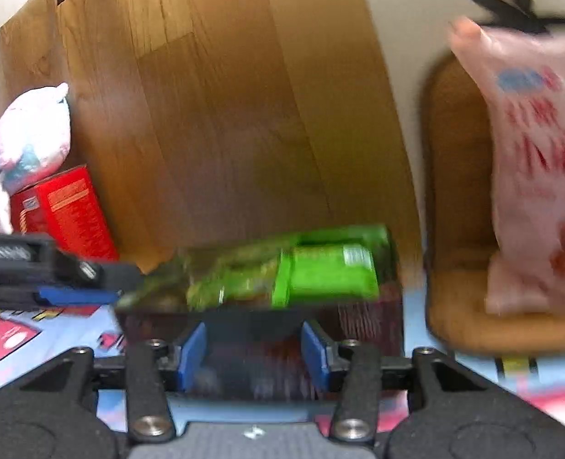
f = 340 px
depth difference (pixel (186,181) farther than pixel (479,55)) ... 0.17 m
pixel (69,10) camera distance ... 0.33 m
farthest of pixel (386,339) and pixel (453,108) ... pixel (453,108)
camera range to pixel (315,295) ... 0.18 m
